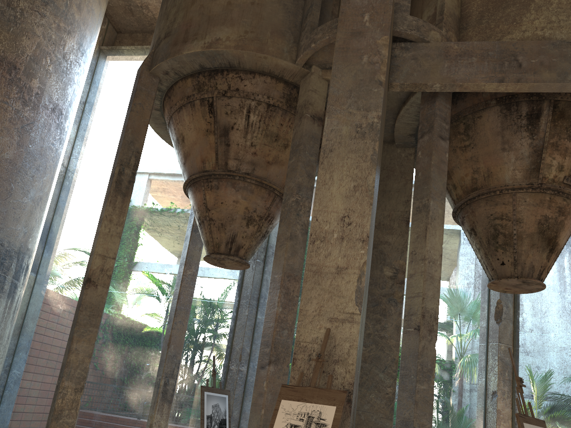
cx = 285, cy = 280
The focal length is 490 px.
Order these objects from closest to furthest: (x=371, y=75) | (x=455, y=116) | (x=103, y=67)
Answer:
(x=371, y=75) < (x=455, y=116) < (x=103, y=67)

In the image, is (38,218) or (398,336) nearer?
(398,336)

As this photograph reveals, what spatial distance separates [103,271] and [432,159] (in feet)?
16.3

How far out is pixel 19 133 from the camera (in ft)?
28.9

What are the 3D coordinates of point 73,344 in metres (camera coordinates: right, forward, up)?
(-2.96, 6.84, -0.89)

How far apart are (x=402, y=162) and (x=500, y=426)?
5.33 meters

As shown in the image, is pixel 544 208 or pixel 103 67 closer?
pixel 544 208

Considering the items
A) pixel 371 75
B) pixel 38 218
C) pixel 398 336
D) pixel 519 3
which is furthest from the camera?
pixel 38 218

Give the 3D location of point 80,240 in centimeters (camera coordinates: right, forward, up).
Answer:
(-993, 2368, 192)

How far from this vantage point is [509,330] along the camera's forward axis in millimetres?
9899

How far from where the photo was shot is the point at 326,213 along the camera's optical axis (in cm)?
522

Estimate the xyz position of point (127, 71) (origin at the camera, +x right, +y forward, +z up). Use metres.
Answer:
(-8.47, 26.27, 11.22)

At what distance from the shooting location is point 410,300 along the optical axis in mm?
6365

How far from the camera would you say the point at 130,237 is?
44.0 metres

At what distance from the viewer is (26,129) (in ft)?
29.4

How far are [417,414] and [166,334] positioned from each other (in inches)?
227

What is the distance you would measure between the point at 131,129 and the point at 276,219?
2.77m

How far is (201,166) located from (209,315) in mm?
33255

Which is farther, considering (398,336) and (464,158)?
(398,336)

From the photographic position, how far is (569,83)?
6.09 metres

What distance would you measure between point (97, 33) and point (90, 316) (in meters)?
7.72

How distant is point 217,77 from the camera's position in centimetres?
777

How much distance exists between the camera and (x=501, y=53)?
6376 millimetres
